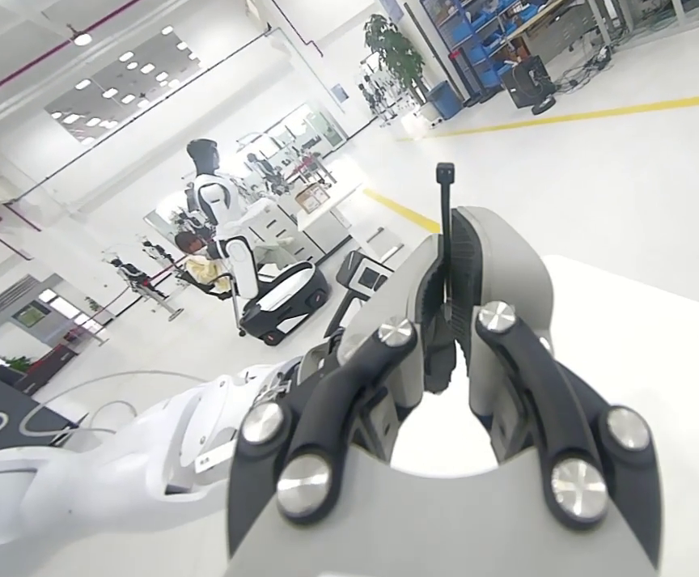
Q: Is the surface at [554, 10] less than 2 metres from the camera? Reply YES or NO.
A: NO
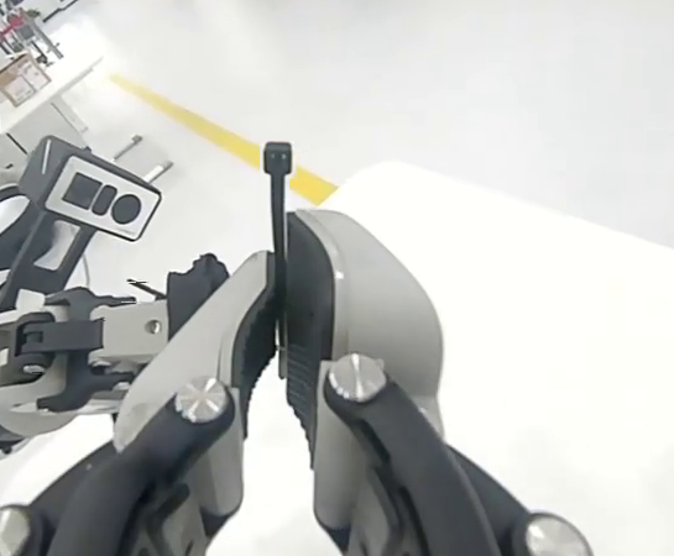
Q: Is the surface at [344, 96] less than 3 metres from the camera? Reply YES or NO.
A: YES
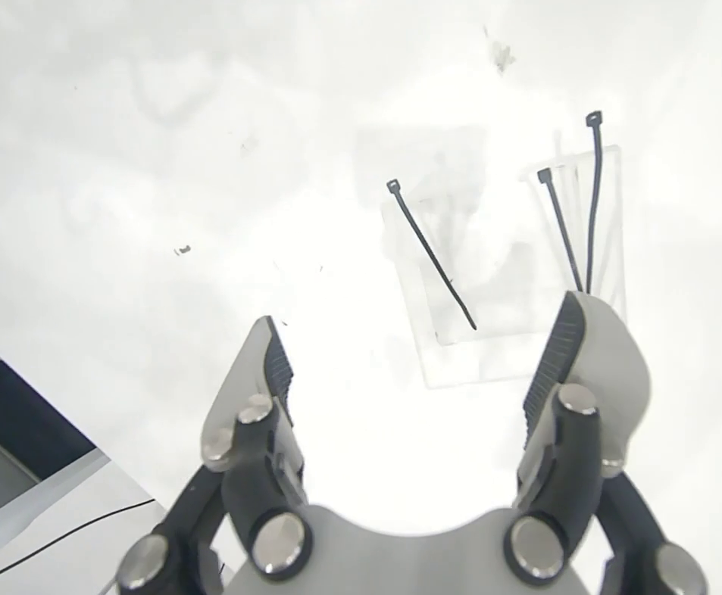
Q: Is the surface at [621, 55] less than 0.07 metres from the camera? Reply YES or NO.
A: NO
